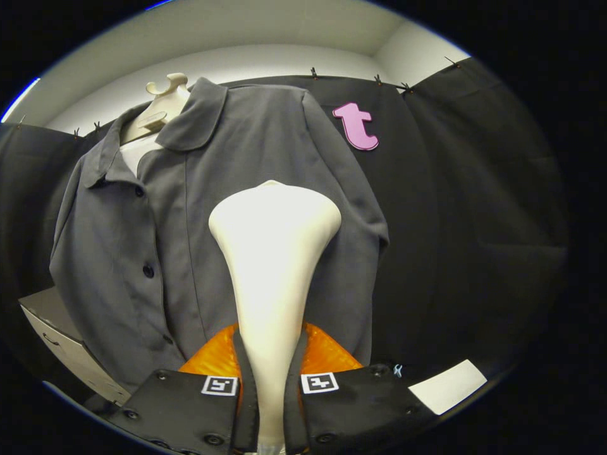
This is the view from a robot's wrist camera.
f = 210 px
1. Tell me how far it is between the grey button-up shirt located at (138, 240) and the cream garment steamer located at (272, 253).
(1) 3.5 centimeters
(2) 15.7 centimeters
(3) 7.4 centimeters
2
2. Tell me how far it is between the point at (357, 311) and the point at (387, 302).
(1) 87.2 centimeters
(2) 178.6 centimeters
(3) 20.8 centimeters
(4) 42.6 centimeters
1
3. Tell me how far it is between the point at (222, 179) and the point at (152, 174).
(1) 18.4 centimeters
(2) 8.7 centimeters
2
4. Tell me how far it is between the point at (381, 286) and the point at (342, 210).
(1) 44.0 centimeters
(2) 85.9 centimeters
2
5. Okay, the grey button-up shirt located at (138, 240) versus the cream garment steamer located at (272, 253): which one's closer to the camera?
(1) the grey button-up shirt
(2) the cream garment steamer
2
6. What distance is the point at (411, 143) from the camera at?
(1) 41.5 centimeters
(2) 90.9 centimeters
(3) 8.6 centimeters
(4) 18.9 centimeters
2
